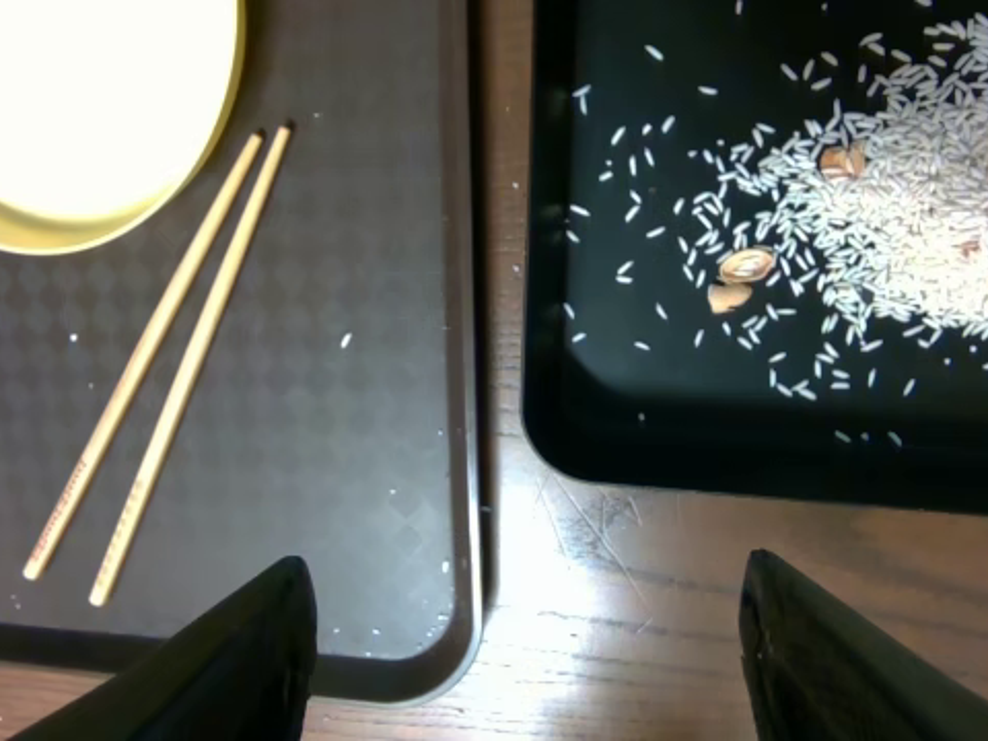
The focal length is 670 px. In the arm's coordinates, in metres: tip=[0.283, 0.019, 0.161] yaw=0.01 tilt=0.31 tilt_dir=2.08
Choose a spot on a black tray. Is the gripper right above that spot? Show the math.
Black tray: pixel (665, 418)
Going straight down, the gripper lands at: (582, 389)
Error right in the image ≈ 0.032 m
Error up in the image ≈ -0.010 m
Image right, in the arm's axes = (cos(yaw), sin(yaw)) = (cos(0.01), sin(0.01)) = (1.000, 0.010)
Image up, in the arm's axes = (-sin(yaw), cos(yaw)) = (-0.010, 1.000)
Move = error right × image right + error up × image up = 0.032 × (1.000, 0.010) + (-0.010) × (-0.010, 1.000) = (0.032, -0.010) m
New position = tip + move = (0.283, 0.019) + (0.032, -0.010) = (0.315, 0.009) m
Distance to move = √(0.032² + (-0.010)²) = 0.034 m
Lined up (within 0.02 m)? 0.034 ≥ 0.02, so no
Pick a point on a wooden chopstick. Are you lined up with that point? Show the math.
Wooden chopstick: pixel (165, 309)
Going straight down, the gripper lands at: (582, 389)
Error right in the image ≈ -0.179 m
Error up in the image ≈ 0.029 m
Image right, in the arm's axes = (cos(yaw), sin(yaw)) = (cos(0.01), sin(0.01)) = (1.000, 0.010)
Image up, in the arm's axes = (-sin(yaw), cos(yaw)) = (-0.010, 1.000)
Move = error right × image right + error up × image up = -0.179 × (1.000, 0.010) + 0.029 × (-0.010, 1.000) = (-0.179, 0.027) m
New position = tip + move = (0.283, 0.019) + (-0.179, 0.027) = (0.104, 0.046) m
Distance to move = √((-0.179)² + 0.027²) = 0.181 m
Lined up (within 0.02 m)? 0.181 ≥ 0.02, so no
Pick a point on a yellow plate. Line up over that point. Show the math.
Yellow plate: pixel (48, 103)
Going straight down, the gripper lands at: (582, 389)
Error right in the image ≈ -0.222 m
Error up in the image ≈ 0.113 m
Image right, in the arm's axes = (cos(yaw), sin(yaw)) = (cos(0.01), sin(0.01)) = (1.000, 0.010)
Image up, in the arm's axes = (-sin(yaw), cos(yaw)) = (-0.010, 1.000)
Move = error right × image right + error up × image up = -0.222 × (1.000, 0.010) + 0.113 × (-0.010, 1.000) = (-0.223, 0.111) m
New position = tip + move = (0.283, 0.019) + (-0.223, 0.111) = (0.060, 0.130) m
Distance to move = √((-0.223)² + 0.111²) = 0.249 m
Lined up already (within 0.02 m)? 0.249 ≥ 0.02, so no
